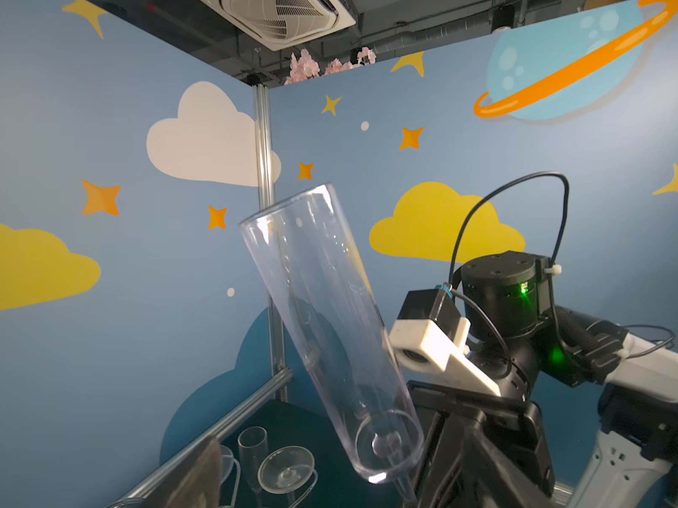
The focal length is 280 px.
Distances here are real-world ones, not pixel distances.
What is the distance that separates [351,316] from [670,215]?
28.37 inches

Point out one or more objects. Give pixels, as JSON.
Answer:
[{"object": "glass", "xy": [330, 335]}]

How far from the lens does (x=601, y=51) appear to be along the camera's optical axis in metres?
0.555

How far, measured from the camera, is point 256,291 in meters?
0.884

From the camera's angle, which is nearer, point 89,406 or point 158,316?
point 89,406

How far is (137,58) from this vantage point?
0.571 meters

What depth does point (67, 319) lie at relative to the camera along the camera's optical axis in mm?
473

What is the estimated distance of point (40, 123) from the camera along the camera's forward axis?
0.449 m

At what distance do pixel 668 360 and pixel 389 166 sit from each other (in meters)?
0.591

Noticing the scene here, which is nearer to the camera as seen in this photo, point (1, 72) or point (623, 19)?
point (1, 72)

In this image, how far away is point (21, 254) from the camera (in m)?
0.427

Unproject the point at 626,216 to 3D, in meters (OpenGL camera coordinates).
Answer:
(0.547, 0.066, -0.555)

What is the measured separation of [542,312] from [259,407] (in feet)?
3.009

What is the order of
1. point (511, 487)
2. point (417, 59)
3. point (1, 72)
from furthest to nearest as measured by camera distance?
point (417, 59) → point (1, 72) → point (511, 487)

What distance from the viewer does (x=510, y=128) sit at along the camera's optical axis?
62.3 cm

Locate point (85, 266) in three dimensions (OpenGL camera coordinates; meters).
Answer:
(-0.443, -0.022, -0.496)

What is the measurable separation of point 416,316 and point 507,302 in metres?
0.105

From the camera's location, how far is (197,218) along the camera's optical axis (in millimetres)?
690
